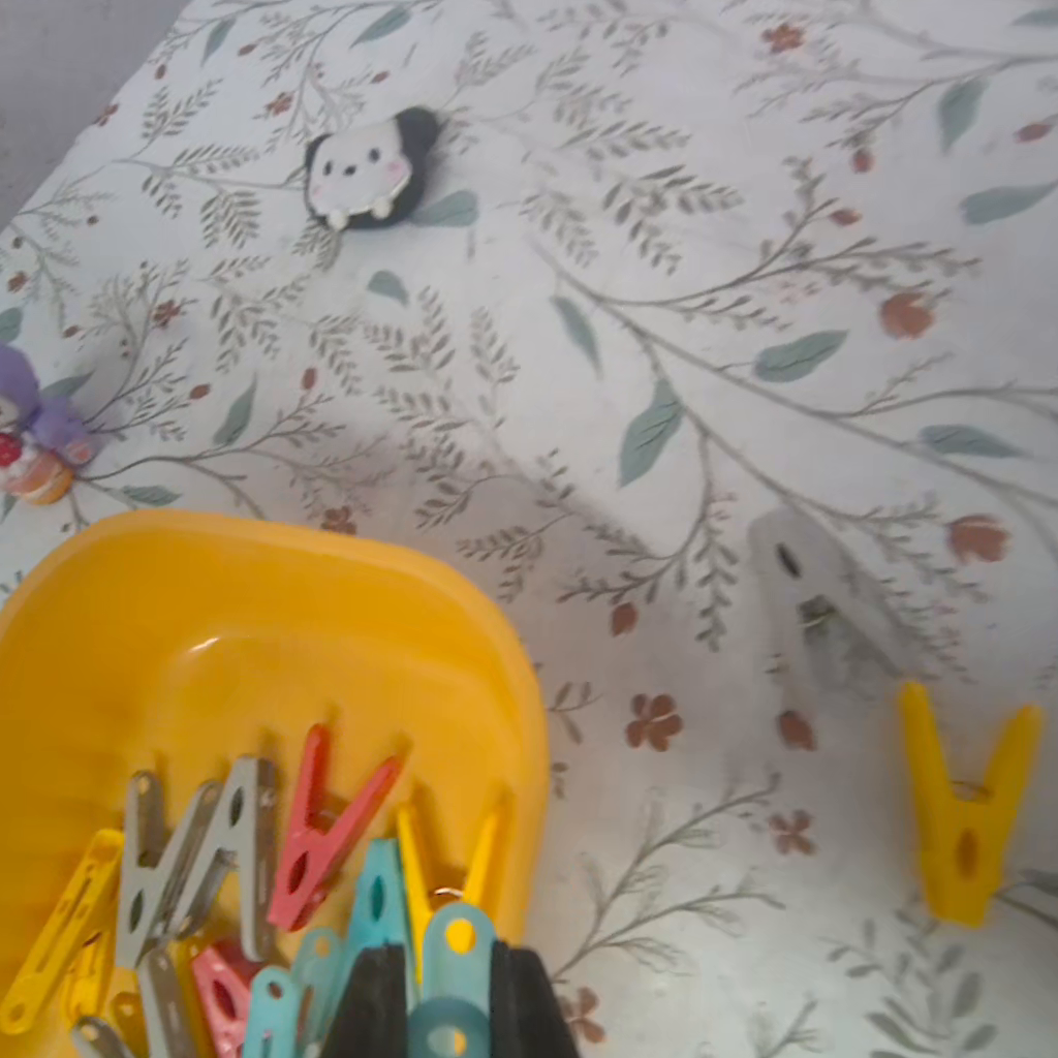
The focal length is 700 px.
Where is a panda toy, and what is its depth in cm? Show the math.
Pixel: (362, 165)
Edge pixels: (305, 195), (427, 158)
Size in the image = √((427 − 305)² + (195 − 158)²) = 127 px
True size ≈ 5.1 cm
Depth = focal length × true size / size in the image = 700 × 5.1 / 127 = 28.1 cm
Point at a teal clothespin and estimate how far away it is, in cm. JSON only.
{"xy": [458, 1048], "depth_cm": 8.1}
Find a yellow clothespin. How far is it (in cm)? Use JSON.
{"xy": [961, 825], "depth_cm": 17.4}
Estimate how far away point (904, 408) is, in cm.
21.8
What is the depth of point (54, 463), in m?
0.288
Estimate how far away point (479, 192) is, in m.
0.288
